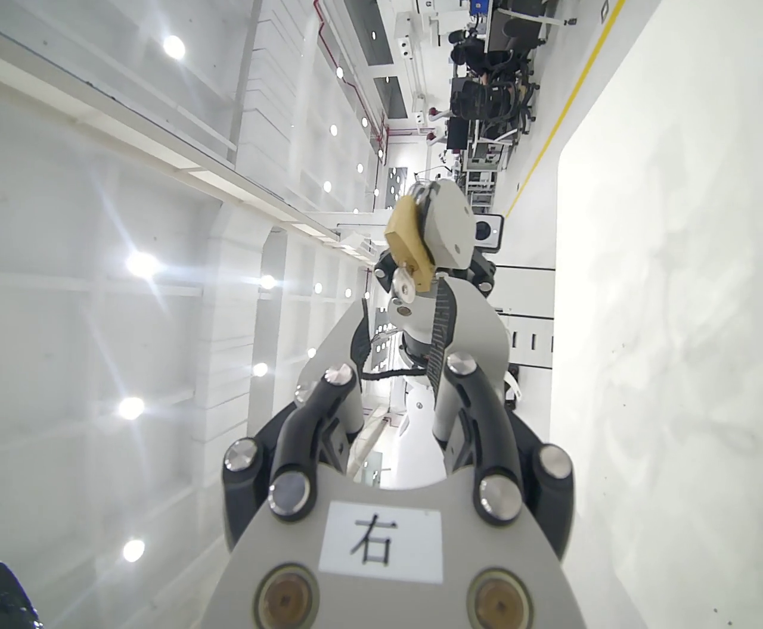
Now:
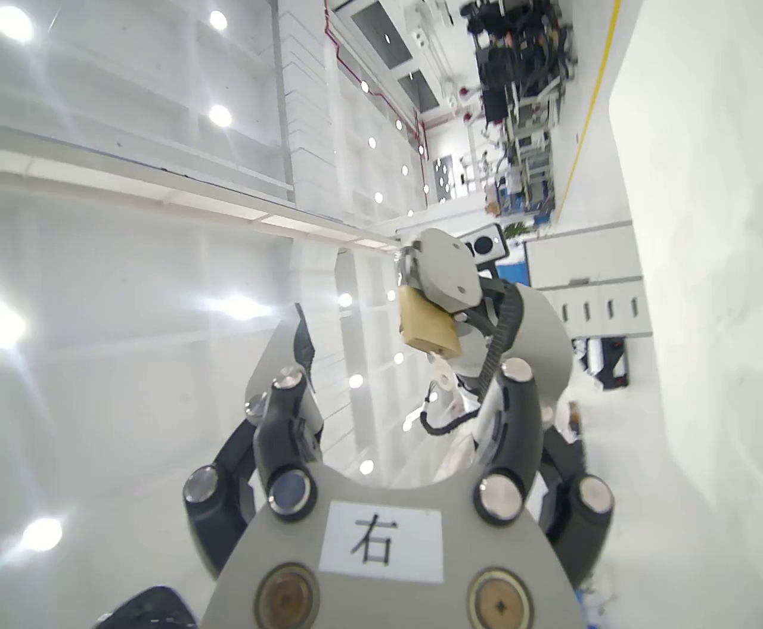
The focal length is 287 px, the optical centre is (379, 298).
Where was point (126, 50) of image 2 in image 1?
out of view
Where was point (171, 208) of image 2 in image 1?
[86, 128]
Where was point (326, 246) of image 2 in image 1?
[259, 220]
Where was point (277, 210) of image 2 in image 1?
[212, 166]
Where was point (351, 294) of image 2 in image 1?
[275, 277]
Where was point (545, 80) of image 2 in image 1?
[505, 127]
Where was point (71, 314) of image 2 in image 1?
out of view
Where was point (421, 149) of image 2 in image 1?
[380, 152]
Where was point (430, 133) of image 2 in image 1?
[392, 140]
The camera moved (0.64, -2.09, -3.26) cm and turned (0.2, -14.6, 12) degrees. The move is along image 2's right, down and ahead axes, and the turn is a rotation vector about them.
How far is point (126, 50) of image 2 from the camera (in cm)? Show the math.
In image 1: out of view, so can't triangulate
Estimated depth ≈ 263.6 cm
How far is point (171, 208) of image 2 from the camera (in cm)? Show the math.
In image 1: (86, 128)
Lens distortion: too large to triangulate
Estimated depth ≈ 281.3 cm
